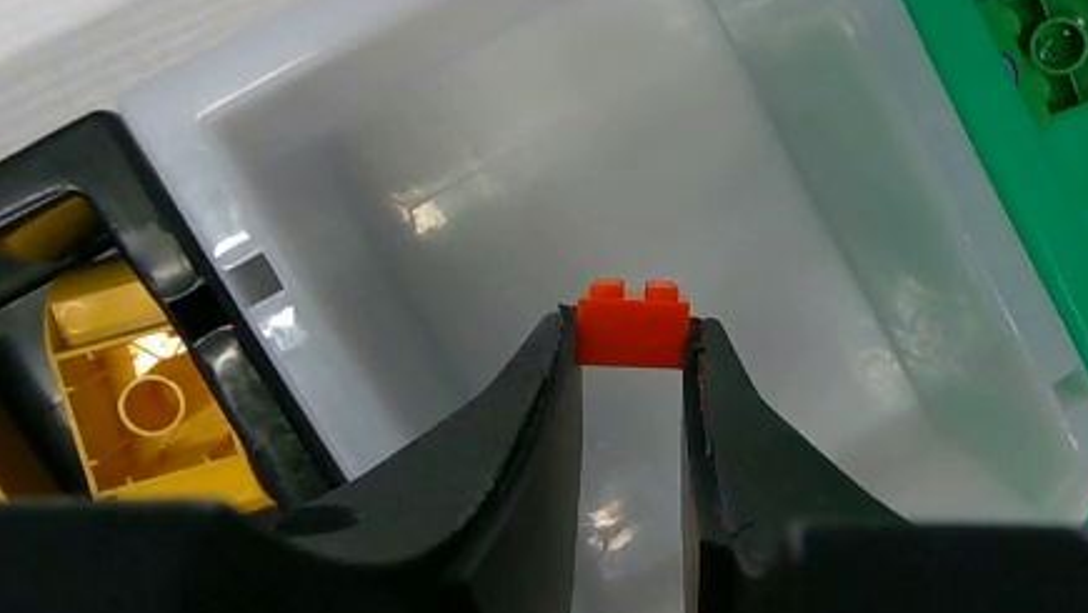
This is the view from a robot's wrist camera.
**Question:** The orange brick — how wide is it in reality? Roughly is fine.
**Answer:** 1 cm

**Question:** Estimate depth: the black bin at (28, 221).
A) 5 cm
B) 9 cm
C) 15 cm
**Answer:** C

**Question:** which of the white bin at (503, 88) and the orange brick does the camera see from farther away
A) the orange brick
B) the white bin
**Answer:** B

